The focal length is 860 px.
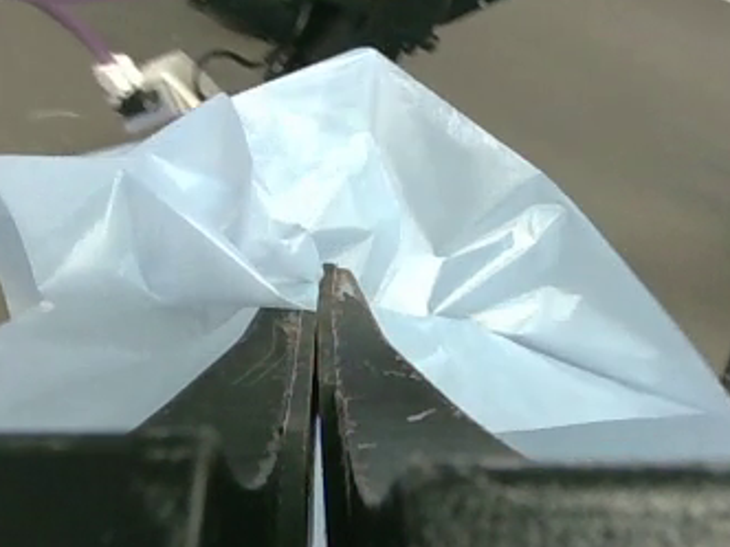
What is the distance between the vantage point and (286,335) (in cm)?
11.1

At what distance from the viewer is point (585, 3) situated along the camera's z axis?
0.746 m

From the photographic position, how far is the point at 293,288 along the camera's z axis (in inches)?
5.31

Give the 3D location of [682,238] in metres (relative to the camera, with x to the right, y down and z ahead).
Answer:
(0.229, -0.027, 0.635)

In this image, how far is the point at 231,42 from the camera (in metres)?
0.685

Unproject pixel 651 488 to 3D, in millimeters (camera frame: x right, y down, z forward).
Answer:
(11, 8, 35)

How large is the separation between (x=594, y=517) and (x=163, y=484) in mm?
17

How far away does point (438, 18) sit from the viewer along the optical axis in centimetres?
40.1

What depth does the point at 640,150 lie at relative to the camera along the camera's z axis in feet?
2.201

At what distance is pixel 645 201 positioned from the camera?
647 millimetres

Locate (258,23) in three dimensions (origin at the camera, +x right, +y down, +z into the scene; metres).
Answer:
(-0.056, -0.132, 0.438)

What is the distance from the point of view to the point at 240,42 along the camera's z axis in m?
0.686

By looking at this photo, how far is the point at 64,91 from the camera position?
0.646m
